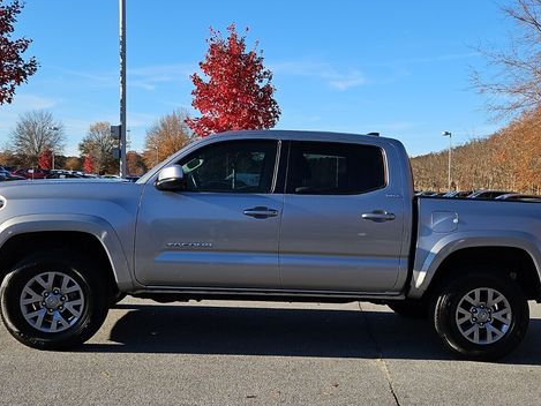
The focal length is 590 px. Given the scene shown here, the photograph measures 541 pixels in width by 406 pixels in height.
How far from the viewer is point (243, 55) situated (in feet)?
83.5

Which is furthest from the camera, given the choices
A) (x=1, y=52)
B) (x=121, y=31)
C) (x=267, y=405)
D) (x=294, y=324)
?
(x=121, y=31)

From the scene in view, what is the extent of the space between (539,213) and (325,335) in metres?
2.37

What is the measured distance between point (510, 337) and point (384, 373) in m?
1.24

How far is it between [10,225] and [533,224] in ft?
14.8

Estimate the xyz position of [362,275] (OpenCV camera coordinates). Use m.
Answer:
(0.81, 0.63, 5.13)

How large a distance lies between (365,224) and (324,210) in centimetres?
37

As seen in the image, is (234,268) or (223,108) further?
(223,108)

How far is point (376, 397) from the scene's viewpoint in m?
4.22

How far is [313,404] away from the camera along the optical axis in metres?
4.07

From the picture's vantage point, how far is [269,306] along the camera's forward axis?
737 cm

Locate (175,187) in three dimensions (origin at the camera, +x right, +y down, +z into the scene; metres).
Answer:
(-0.81, -0.13, 5.06)

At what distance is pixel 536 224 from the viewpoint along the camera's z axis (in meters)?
5.12

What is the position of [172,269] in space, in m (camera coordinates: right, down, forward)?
(-0.85, 0.58, 5.13)

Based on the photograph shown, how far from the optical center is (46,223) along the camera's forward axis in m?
5.03

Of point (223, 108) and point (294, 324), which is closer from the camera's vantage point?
point (294, 324)

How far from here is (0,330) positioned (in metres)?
5.81

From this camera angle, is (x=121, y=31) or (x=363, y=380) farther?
(x=121, y=31)

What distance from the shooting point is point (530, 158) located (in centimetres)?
2800

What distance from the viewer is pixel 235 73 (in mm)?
25222

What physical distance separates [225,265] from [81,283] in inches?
49.4

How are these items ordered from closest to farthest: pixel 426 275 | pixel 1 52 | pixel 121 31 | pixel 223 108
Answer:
1. pixel 426 275
2. pixel 1 52
3. pixel 121 31
4. pixel 223 108

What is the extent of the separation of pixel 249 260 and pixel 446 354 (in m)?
2.04
